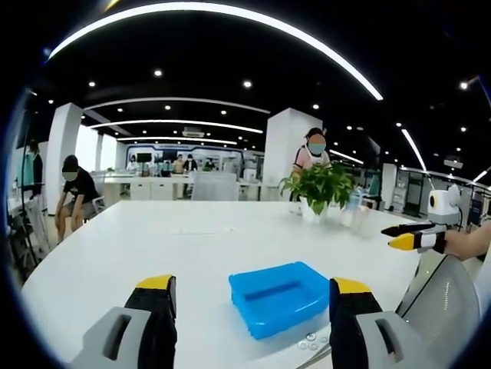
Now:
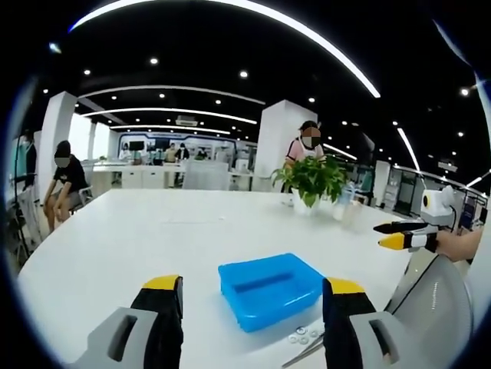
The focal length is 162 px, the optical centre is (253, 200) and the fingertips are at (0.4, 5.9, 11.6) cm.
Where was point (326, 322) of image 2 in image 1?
[332, 322]
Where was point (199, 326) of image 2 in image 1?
[209, 334]
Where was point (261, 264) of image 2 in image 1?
[271, 273]
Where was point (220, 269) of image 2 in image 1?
[230, 279]
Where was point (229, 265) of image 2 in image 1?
[239, 275]
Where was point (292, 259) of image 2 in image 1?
[302, 267]
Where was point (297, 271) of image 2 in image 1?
[306, 279]
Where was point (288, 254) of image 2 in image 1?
[298, 262]
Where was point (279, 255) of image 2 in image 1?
[289, 264]
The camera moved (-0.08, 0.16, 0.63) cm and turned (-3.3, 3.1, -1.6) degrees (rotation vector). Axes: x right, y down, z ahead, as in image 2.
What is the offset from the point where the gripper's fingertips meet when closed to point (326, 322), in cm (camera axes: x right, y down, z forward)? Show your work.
In image 1: (332, 322)
Lens distortion: too large to triangulate
Estimated depth ≈ 6.5 cm
Right of the camera ≈ 4.1 cm
Down from the camera ≈ 6.9 cm
Offset = (right, down, depth) − fingertips = (4.1, 6.9, 6.5) − (0.4, 5.9, 11.6) = (3.7, 1.0, -5.1) cm
Between the fingers? no
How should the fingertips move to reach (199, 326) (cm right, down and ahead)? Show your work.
In image 1: (209, 334)
Lens distortion: too large to triangulate
Estimated depth ≈ 17.7 cm
Right of the camera ≈ -8.1 cm
Down from the camera ≈ 18.7 cm
Offset = (right, down, depth) − fingertips = (-8.1, 18.7, 17.7) − (0.4, 5.9, 11.6) = (-8.5, 12.8, 6.1) cm
Between the fingers? no
